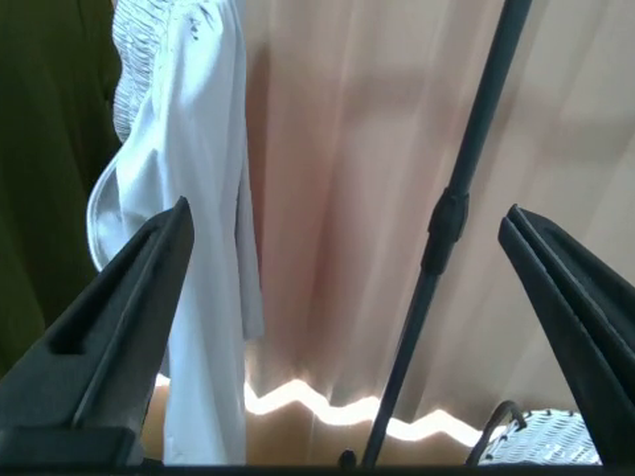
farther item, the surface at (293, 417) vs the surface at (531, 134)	The surface at (293, 417).
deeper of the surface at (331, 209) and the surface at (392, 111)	The surface at (331, 209).
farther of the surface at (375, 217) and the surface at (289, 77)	The surface at (375, 217).
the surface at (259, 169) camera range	0.72 meters.
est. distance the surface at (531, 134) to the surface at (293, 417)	0.80 meters.
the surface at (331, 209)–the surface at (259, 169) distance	0.15 meters.
